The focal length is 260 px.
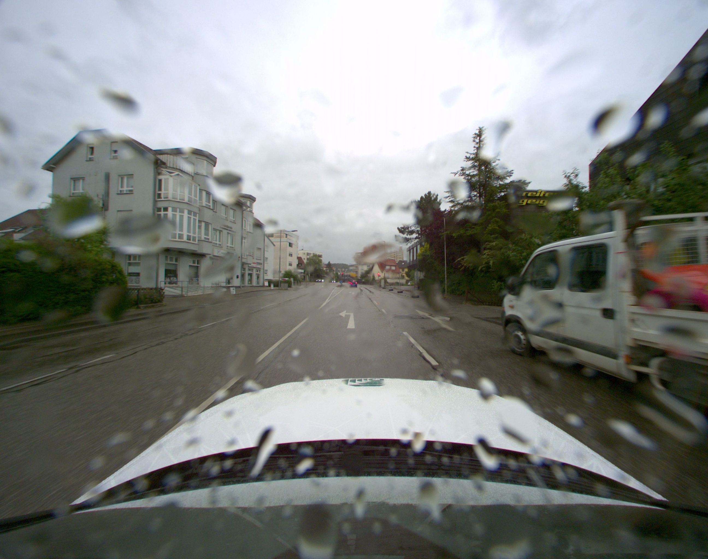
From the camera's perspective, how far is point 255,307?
14.7 m

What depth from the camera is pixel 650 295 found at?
289cm

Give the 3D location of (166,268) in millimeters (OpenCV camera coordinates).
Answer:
(-15721, -738, 21656)

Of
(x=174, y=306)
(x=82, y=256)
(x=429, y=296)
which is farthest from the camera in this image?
(x=429, y=296)

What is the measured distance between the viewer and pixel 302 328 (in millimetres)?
8289

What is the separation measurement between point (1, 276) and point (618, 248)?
46.4ft

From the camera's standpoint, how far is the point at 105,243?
15.3m

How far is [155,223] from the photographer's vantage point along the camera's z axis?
66.1ft

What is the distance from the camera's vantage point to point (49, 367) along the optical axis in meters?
8.68

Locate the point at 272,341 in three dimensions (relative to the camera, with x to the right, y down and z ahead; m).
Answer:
(-2.17, 1.57, 6.65)

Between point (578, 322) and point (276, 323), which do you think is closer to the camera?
point (578, 322)

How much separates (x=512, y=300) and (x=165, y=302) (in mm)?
16515

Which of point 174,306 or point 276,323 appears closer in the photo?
point 276,323

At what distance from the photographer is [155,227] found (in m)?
20.1

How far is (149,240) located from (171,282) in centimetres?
382

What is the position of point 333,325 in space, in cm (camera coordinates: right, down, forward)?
(-83, 154, 865)

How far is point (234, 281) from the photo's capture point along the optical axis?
29645mm

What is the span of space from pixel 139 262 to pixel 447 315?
76.4 feet

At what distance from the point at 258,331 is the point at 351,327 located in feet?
9.16

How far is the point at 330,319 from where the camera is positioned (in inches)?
396

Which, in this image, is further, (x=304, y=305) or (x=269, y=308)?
(x=304, y=305)

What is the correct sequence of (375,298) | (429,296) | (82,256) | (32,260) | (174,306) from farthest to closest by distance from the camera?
(429,296)
(375,298)
(174,306)
(82,256)
(32,260)

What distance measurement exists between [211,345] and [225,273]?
24.6 m
